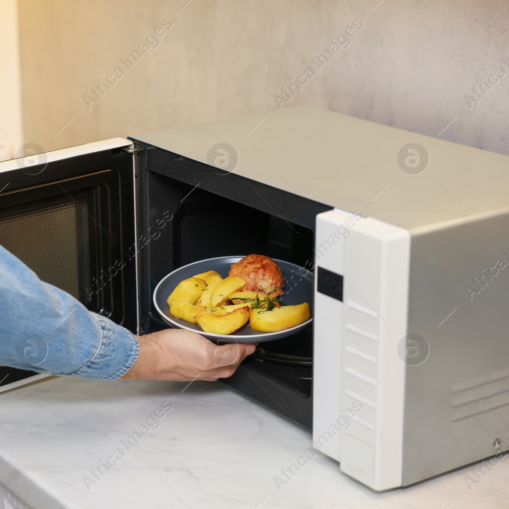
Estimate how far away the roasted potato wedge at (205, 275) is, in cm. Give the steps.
Edge pixels: (193, 277), (221, 275)
True span ~ 3.4 cm
Span in the image = sqrt((221 - 193)**2 + (277 - 275)**2) = 28 px
Focal length ~ 1830 px
Depth = focal length * true span / span in the image = 1830 * 3.4 / 28 = 222.2 cm
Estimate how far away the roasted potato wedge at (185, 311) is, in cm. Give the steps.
Edge pixels: (171, 302), (205, 310)
True span ~ 4.0 cm
Span in the image = sqrt((205 - 171)**2 + (310 - 302)**2) = 35 px
Depth = focal length * true span / span in the image = 1830 * 4.0 / 35 = 209.1 cm
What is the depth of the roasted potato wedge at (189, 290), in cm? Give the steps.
Edge pixels: (167, 303), (204, 281)
True span ~ 5.1 cm
Span in the image = sqrt((204 - 167)**2 + (303 - 281)**2) = 43 px
Depth = focal length * true span / span in the image = 1830 * 5.1 / 43 = 217.0 cm
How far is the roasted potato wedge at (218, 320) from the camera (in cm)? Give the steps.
Edge pixels: (195, 319), (249, 312)
True span ~ 6.3 cm
Span in the image = sqrt((249 - 195)**2 + (319 - 312)**2) = 54 px
Depth = focal length * true span / span in the image = 1830 * 6.3 / 54 = 213.5 cm
